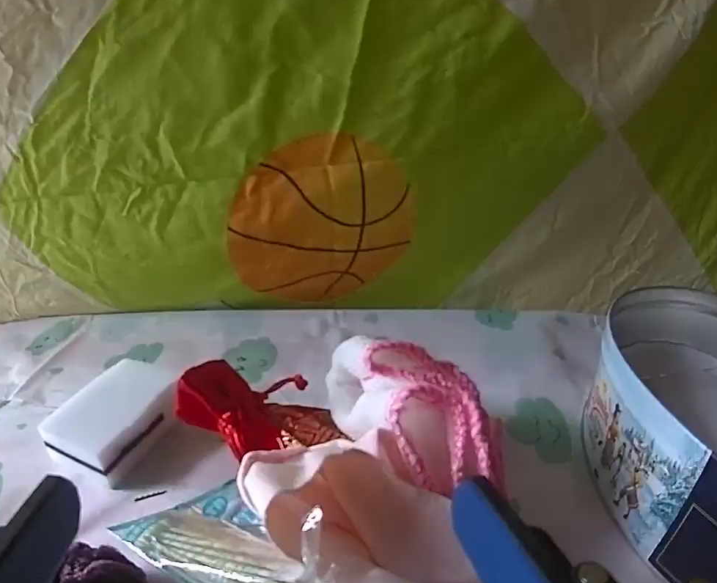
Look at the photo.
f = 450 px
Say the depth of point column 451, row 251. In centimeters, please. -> 37.9 cm or so.
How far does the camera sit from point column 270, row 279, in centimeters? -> I'd estimate 37.4 cm.
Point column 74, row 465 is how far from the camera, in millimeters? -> Somewhere near 200 mm.
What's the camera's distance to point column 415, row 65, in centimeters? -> Around 29.3 cm.
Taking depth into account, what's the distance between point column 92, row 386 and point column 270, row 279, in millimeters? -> The distance is about 176 mm.
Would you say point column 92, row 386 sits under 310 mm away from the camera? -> yes
